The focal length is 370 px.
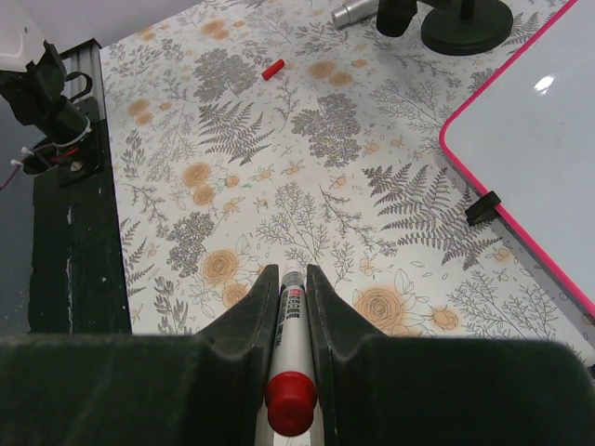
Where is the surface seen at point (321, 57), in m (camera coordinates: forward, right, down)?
(0.546, 0.035, -0.255)

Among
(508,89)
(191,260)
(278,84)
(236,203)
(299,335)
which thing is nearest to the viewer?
(299,335)

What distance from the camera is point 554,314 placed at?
0.958ft

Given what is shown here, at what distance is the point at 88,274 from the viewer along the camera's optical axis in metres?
0.432

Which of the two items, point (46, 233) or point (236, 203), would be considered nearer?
point (236, 203)

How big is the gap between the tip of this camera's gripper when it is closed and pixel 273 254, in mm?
237

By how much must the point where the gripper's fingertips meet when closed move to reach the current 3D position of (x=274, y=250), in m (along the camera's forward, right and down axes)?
(0.238, -0.023, 0.005)

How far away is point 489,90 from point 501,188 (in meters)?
0.100

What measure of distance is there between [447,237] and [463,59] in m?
0.269

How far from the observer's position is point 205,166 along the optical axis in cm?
48.0

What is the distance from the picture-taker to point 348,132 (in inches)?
17.80

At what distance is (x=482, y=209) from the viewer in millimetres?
326

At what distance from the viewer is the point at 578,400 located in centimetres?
3.1

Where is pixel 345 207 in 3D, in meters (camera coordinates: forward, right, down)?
(0.394, 0.051, -0.021)

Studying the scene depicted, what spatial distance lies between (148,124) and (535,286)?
542 millimetres

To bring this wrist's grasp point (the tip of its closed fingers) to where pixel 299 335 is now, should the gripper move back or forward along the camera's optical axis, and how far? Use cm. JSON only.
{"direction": "back", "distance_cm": 5.4}

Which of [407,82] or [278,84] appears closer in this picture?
[407,82]

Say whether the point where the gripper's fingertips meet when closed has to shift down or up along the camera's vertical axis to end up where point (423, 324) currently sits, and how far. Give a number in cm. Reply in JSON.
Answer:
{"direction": "down", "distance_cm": 6.5}

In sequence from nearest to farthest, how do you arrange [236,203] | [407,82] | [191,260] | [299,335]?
[299,335] < [191,260] < [236,203] < [407,82]

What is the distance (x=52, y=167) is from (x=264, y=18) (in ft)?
1.432

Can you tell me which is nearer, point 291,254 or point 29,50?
point 291,254

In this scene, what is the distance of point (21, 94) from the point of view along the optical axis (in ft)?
1.544

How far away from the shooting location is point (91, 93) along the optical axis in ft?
2.147

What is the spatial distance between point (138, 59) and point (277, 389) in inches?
29.72

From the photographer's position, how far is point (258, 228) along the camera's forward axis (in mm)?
408

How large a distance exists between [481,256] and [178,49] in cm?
61.6

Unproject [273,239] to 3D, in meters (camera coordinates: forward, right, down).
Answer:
(0.395, -0.026, 0.013)
